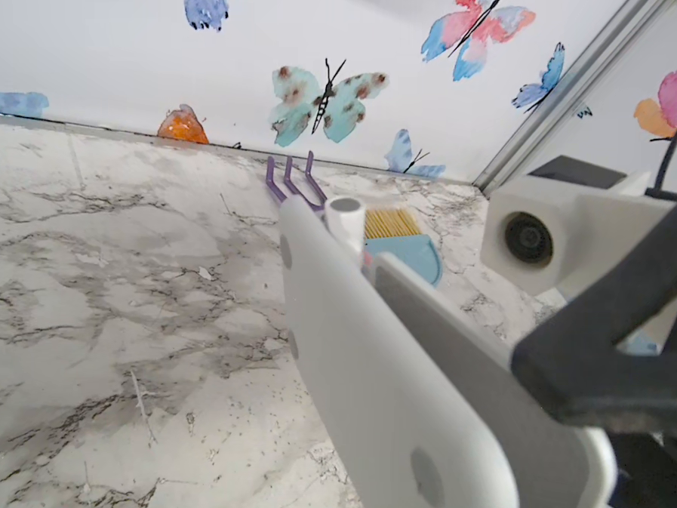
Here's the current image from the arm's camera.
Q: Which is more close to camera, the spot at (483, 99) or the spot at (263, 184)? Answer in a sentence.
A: That would be the spot at (263, 184).
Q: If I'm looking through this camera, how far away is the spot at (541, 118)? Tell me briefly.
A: Roughly 79.9 centimetres.
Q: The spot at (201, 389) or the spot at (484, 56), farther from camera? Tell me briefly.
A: The spot at (484, 56), I'd say.
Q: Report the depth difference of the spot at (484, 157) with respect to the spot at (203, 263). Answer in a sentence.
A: It's 43.2 centimetres farther away.
